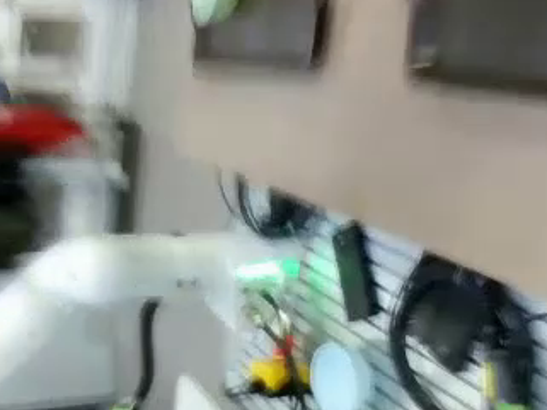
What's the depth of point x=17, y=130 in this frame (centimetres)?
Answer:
383.9 centimetres
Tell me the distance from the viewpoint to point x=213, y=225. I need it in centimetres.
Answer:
306.6 centimetres
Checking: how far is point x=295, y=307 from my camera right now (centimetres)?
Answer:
106.3 centimetres
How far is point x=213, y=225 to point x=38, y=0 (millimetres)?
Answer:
2114 millimetres
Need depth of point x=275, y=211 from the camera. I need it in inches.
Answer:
42.1 inches
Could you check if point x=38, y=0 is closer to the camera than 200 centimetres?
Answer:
nope
